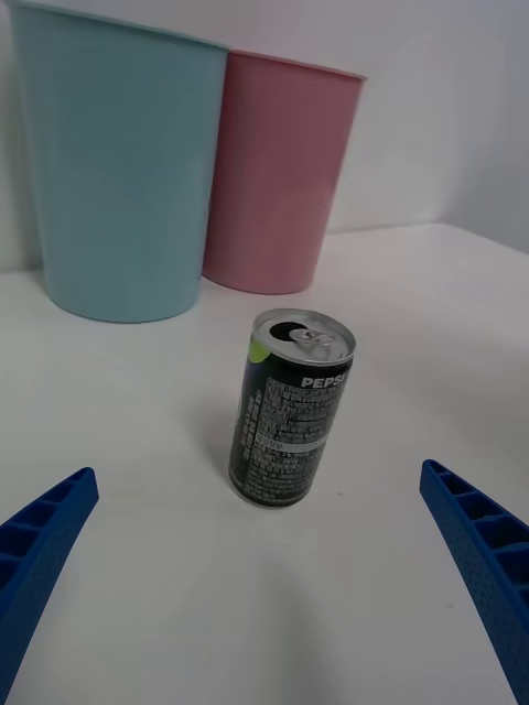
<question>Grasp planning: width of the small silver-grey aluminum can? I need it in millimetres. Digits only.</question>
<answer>49</answer>
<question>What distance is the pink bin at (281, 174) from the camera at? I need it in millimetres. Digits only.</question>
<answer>418</answer>
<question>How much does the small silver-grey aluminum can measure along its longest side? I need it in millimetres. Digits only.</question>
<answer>114</answer>
